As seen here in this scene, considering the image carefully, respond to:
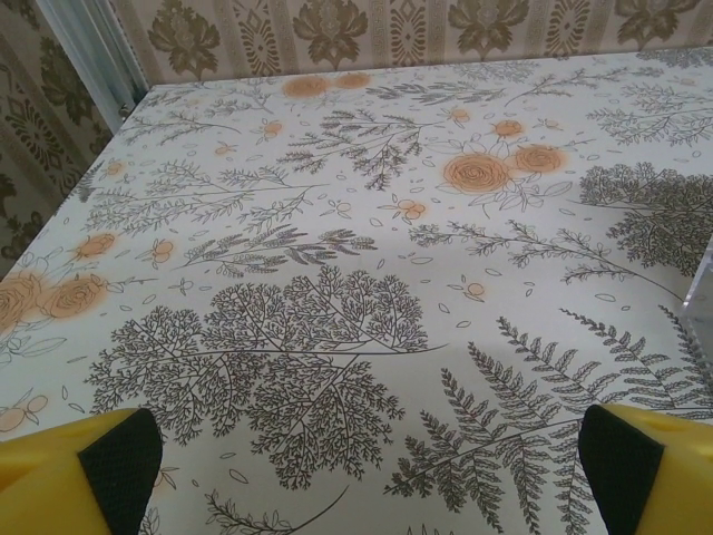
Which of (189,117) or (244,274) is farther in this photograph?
(189,117)

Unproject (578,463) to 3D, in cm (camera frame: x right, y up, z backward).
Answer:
(7.9, -7.0, -15.5)

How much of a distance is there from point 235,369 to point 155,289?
0.242 feet

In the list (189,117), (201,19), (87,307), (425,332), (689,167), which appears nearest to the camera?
(425,332)

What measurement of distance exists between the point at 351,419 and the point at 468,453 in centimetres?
4.6

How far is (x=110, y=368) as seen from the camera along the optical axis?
0.658 ft

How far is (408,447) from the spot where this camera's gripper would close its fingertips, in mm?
80

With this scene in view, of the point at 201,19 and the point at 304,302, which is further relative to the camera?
the point at 201,19

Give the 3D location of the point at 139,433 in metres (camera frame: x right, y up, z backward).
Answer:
(-0.045, -0.033, -0.087)

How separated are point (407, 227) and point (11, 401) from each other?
20.7 cm

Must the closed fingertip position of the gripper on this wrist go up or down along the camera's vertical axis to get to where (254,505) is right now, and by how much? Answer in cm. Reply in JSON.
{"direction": "down", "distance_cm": 5.2}

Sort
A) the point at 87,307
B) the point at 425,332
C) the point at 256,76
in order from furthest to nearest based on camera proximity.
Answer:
1. the point at 256,76
2. the point at 87,307
3. the point at 425,332

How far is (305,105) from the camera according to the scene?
349 mm

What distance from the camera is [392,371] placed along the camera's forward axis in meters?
0.186

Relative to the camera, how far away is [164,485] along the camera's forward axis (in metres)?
0.163

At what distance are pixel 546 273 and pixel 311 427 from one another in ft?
0.436

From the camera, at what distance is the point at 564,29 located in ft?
1.268

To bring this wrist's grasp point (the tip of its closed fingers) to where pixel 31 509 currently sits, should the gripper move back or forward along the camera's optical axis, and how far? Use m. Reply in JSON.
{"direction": "back", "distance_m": 0.033}

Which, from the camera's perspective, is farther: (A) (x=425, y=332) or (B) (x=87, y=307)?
(B) (x=87, y=307)

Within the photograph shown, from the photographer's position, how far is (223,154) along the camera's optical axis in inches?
12.30

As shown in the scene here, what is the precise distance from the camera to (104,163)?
32.1 cm

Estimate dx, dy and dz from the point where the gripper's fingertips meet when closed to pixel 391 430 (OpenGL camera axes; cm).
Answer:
(1.0, -2.9, -7.5)

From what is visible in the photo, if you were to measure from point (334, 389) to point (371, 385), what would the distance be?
1.6cm

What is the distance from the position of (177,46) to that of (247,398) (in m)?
0.378

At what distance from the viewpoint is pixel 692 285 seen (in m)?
0.183

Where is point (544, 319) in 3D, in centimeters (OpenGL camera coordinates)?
(8.3, -2.3, -19.6)

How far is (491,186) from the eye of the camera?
26.0 centimetres
